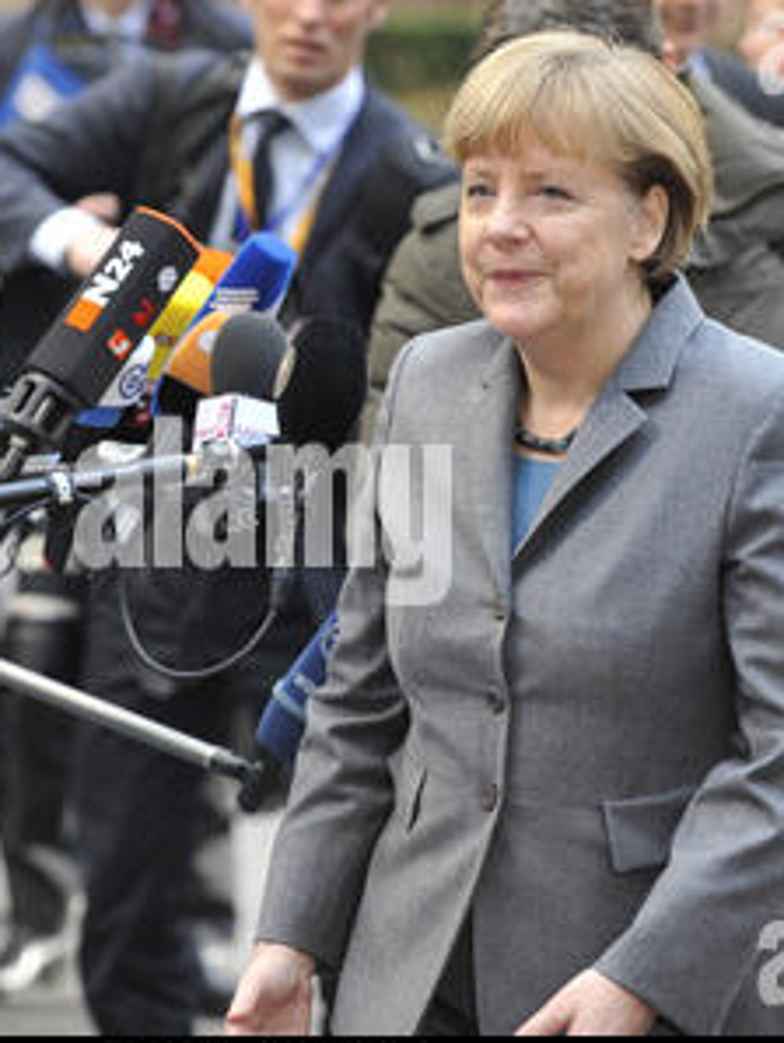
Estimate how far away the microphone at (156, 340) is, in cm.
711.3
